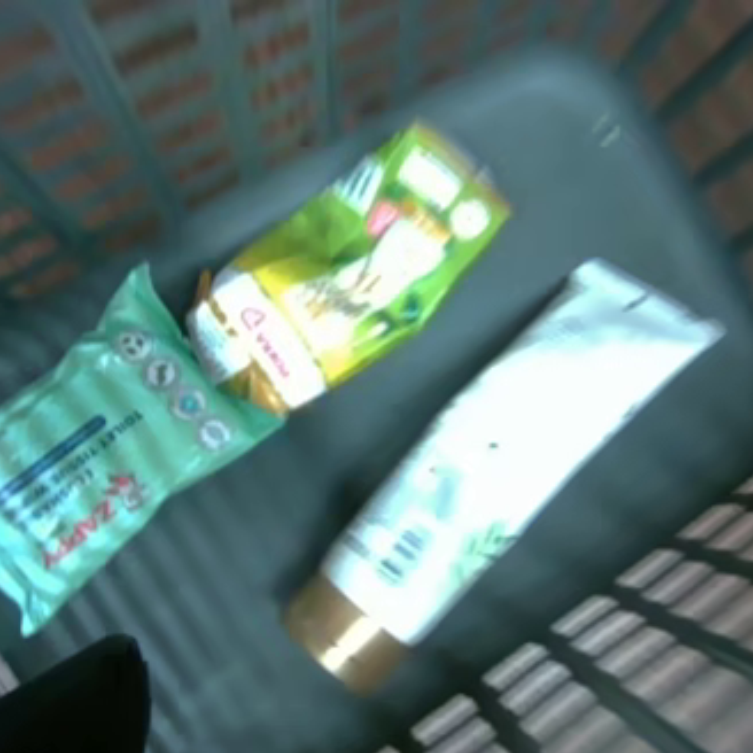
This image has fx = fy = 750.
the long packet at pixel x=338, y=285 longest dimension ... 5.4 inches.
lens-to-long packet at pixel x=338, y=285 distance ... 11.8 inches.
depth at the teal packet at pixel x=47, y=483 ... 11.0 inches.
